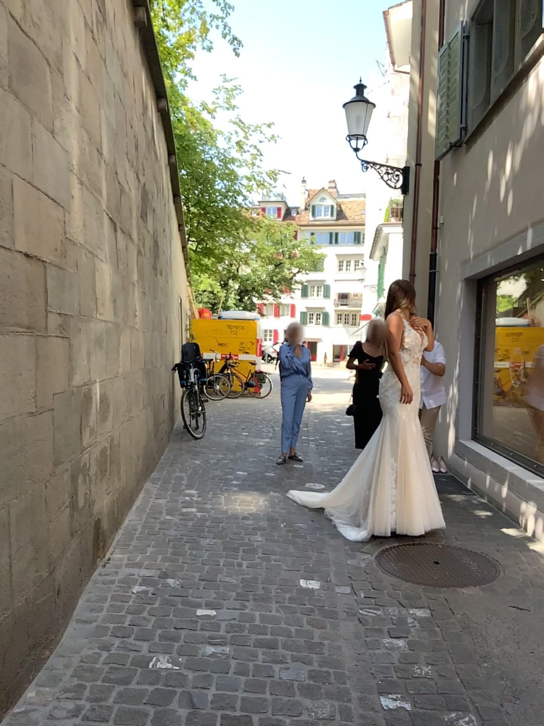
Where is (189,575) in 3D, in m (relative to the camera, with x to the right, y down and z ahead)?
(-0.45, 1.16, 3.30)

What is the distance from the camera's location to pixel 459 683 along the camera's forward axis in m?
2.38

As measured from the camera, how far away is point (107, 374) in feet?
12.3

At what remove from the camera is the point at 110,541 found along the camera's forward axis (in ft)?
12.0

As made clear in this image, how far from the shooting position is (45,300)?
97.9 inches

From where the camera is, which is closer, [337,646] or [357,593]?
[337,646]

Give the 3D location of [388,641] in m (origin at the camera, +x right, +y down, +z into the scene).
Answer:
(0.51, 1.24, 2.70)

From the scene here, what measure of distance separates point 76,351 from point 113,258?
3.88 feet

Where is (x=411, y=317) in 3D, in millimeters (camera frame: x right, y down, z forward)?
(953, -299, 4215)

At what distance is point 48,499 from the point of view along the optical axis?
98.5 inches

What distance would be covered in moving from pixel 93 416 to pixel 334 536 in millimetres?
1862

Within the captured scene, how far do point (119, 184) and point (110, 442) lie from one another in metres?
1.81

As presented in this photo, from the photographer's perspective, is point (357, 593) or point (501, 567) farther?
point (501, 567)

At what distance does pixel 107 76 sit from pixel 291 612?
342 cm

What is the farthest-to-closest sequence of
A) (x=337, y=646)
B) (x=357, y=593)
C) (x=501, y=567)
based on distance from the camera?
(x=501, y=567) → (x=357, y=593) → (x=337, y=646)

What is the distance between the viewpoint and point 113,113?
4.10 metres

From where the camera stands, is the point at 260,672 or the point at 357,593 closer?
the point at 260,672

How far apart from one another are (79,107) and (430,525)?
332cm

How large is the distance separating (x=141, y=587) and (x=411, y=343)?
2324 millimetres

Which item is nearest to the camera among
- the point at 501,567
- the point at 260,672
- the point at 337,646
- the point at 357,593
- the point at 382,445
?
the point at 260,672

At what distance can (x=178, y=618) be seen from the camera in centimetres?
279

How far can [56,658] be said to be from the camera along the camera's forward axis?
242 cm

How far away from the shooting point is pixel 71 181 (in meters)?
2.87
